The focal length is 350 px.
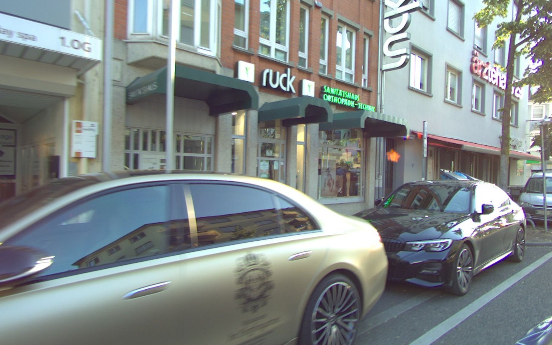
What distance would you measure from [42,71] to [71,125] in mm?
947

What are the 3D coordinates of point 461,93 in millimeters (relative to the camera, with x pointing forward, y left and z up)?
(17250, -8755, 3597)

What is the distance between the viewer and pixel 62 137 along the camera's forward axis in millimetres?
5431

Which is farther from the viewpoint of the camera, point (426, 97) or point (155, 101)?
point (426, 97)

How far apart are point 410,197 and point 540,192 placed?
8114 millimetres

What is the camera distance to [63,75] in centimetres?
496

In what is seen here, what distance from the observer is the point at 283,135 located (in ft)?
29.3

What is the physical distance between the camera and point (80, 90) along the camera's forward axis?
18.0ft

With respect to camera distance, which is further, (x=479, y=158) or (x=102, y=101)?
(x=479, y=158)

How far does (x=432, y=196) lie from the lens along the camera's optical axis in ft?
22.5

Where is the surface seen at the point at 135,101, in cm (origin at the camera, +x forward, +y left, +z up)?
(618, 257, 126)

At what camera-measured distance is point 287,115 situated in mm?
7462

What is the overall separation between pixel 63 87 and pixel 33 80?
0.40 m

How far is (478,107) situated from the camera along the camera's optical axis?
19.2 metres

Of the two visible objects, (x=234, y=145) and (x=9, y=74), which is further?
(x=234, y=145)

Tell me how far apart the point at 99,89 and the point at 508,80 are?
10361 millimetres

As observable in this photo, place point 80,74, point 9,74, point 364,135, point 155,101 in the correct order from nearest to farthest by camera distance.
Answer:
1. point 9,74
2. point 80,74
3. point 155,101
4. point 364,135

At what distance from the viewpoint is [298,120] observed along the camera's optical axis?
8.51m

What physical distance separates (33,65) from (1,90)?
2.24 ft

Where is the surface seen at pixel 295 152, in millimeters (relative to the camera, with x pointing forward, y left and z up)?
(9028, -474, 504)

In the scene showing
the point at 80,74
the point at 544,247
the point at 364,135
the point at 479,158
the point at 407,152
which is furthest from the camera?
the point at 479,158

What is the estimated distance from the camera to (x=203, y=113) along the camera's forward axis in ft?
23.7

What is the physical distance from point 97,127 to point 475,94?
19.0 m
